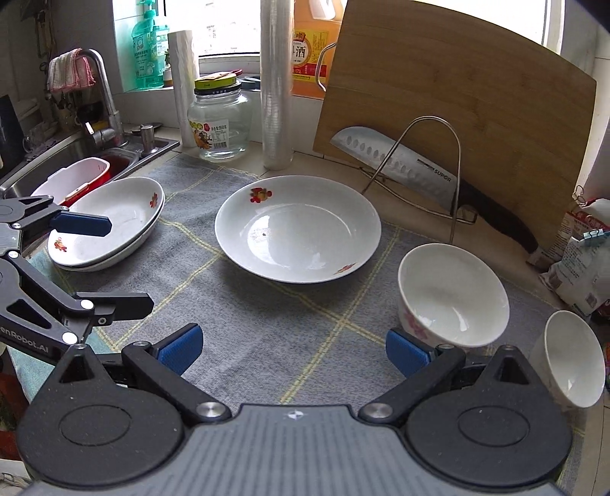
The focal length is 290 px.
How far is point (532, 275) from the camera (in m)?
0.284
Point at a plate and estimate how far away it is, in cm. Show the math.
Location: (297, 229)
Edge pixels: (214, 229), (381, 229)
Size in the image = 381 - 214 = 167 px
Actual size ≈ 17.2 cm
Depth = focal length × actual size / size in the image = 290 × 17.2 / 167 = 29.9 cm
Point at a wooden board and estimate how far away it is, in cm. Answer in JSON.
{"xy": [458, 95], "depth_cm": 24.6}
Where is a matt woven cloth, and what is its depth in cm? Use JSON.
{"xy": [267, 328], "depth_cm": 24.1}
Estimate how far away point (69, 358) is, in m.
0.064
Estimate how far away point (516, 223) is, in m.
0.248
